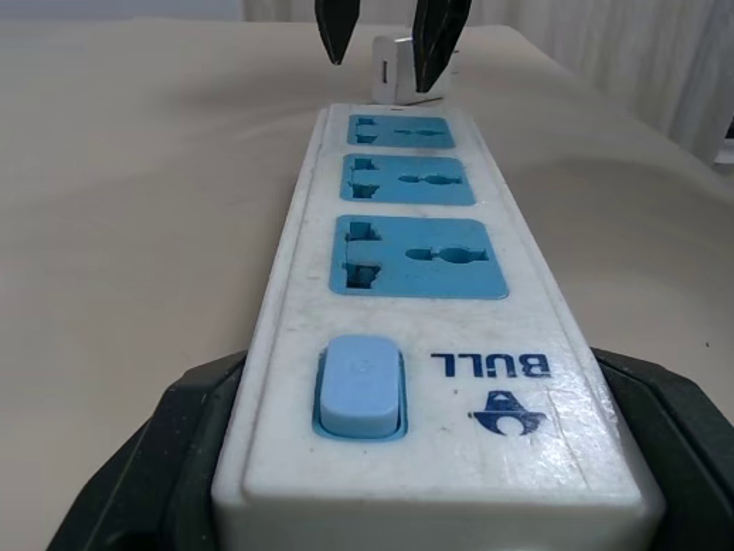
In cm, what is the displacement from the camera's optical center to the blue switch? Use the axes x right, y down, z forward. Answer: (0.0, 0.8, 7.6)
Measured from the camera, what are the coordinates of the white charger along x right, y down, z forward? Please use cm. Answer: (1.0, 1.8, 7.1)
